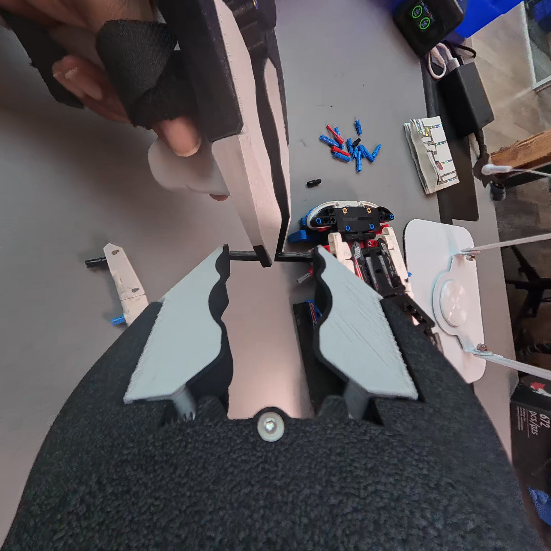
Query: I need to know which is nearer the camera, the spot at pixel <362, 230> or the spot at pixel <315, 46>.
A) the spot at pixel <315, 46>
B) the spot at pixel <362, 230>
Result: B) the spot at pixel <362, 230>
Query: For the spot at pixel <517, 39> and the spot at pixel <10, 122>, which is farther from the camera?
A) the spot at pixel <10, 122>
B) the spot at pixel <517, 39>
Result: B) the spot at pixel <517, 39>
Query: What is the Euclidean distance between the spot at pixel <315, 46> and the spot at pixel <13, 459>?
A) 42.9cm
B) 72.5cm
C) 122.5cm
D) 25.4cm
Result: A) 42.9cm
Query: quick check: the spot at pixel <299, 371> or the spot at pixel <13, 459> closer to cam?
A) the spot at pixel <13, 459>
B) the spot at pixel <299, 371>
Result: A) the spot at pixel <13, 459>
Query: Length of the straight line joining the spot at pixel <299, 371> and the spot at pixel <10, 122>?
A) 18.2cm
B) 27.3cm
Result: B) 27.3cm
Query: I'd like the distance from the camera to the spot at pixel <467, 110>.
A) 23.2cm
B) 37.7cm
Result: B) 37.7cm
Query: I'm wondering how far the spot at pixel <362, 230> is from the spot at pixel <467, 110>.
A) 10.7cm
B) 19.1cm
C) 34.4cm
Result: C) 34.4cm
